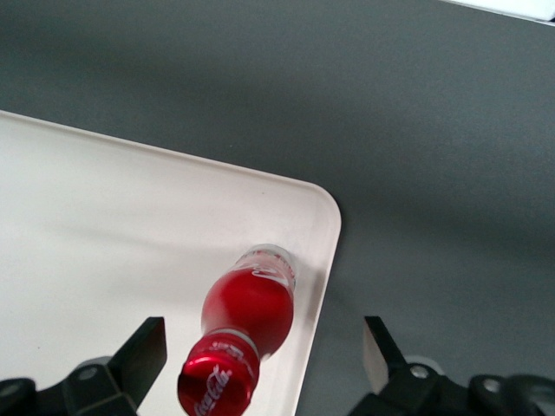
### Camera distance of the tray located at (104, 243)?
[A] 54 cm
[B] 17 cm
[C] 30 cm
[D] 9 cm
[C]

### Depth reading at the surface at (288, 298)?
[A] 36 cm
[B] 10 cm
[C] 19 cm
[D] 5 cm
[C]

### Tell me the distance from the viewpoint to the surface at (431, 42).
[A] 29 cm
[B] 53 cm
[A]

